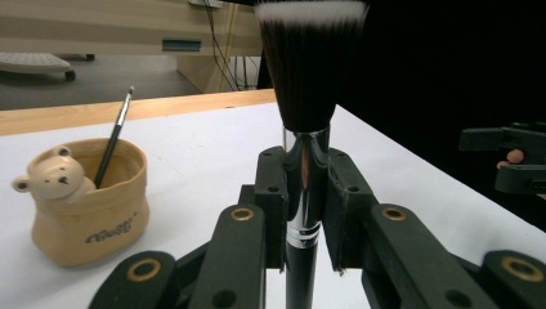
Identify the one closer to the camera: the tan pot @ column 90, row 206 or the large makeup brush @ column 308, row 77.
In the depth comparison of the tan pot @ column 90, row 206 and the large makeup brush @ column 308, row 77, the closer one is the large makeup brush.
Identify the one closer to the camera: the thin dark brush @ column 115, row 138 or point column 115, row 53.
In the depth comparison of the thin dark brush @ column 115, row 138 and point column 115, row 53, the closer one is the thin dark brush @ column 115, row 138.
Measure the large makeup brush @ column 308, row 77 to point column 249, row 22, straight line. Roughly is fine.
Measured point to point, the large makeup brush @ column 308, row 77 and point column 249, row 22 are 1.78 metres apart.
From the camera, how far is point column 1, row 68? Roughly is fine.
Along the camera's viewing axis, point column 1, row 68 is 1.40 metres out.
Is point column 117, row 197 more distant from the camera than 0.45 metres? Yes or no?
No.
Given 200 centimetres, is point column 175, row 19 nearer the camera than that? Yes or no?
Yes.
